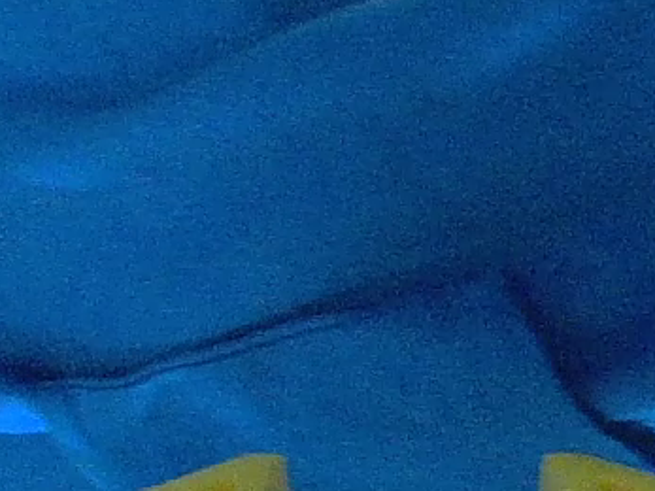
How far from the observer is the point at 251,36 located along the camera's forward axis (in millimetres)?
135

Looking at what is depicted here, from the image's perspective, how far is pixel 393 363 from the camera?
4.96 inches

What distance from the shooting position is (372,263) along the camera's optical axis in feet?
0.413

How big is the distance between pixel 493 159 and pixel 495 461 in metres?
0.053

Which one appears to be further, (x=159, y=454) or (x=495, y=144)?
(x=159, y=454)

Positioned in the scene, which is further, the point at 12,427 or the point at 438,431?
the point at 12,427

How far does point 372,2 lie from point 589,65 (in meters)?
0.035

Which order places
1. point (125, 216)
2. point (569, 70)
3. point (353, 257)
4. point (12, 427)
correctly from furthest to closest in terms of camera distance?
point (12, 427)
point (125, 216)
point (353, 257)
point (569, 70)

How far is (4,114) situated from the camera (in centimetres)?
16.0

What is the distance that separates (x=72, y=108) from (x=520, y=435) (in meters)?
0.105

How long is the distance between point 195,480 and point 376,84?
6.3cm

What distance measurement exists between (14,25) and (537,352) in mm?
123

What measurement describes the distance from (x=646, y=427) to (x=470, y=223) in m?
0.045

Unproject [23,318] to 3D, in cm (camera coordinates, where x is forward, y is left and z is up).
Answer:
(17.8, 6.9, -1.7)

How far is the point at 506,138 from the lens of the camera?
110 mm

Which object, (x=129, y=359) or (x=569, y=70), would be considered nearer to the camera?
(x=569, y=70)

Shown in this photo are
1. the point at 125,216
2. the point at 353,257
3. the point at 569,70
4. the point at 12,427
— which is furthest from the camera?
the point at 12,427

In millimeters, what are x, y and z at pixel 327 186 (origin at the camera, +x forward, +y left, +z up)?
(124, 0, 10)

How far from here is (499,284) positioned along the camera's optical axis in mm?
119

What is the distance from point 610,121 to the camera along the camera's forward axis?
10.4 centimetres

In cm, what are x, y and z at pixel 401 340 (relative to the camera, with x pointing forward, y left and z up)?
(12.5, -1.3, -1.6)

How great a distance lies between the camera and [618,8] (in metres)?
0.099

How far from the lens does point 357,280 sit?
128mm
